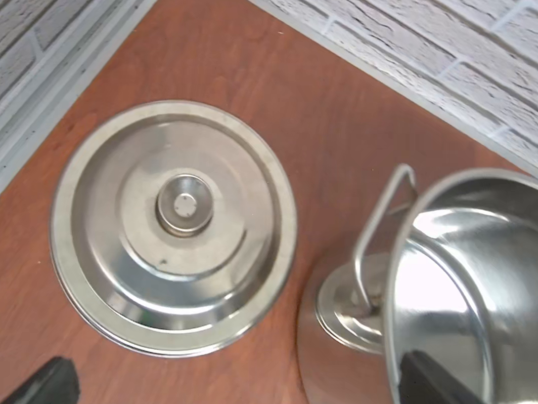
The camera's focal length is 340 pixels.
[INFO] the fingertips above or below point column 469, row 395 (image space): Above
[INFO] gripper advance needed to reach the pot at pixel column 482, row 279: 215 millimeters
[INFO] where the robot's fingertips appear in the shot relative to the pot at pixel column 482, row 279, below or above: Below
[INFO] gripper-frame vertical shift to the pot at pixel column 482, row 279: Down: 177 millimeters
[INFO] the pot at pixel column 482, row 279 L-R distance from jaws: Right: 261 millimeters
